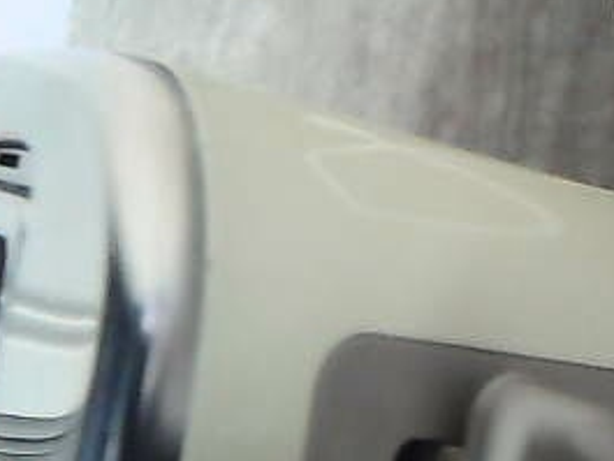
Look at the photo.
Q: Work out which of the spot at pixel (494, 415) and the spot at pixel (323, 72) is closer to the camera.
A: Of the spot at pixel (494, 415) and the spot at pixel (323, 72), the lower depth value goes to the spot at pixel (494, 415).
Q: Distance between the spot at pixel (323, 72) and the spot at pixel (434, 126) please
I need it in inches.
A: A string stretched from the spot at pixel (323, 72) to the spot at pixel (434, 126) would measure 4.1 in.
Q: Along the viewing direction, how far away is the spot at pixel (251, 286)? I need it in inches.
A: The scene depth at the spot at pixel (251, 286) is 5.5 in.
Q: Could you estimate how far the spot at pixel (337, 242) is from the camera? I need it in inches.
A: The distance from the camera to the spot at pixel (337, 242) comes out to 5.8 in.
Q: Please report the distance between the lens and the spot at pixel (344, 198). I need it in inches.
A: From the lens, the spot at pixel (344, 198) is about 6.0 in away.
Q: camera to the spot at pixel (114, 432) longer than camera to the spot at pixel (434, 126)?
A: no
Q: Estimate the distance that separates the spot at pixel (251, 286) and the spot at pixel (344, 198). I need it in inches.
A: The segment joining the spot at pixel (251, 286) and the spot at pixel (344, 198) has a length of 0.9 in.
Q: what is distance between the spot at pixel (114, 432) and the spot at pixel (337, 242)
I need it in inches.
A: A string stretched from the spot at pixel (114, 432) to the spot at pixel (337, 242) would measure 1.6 in.
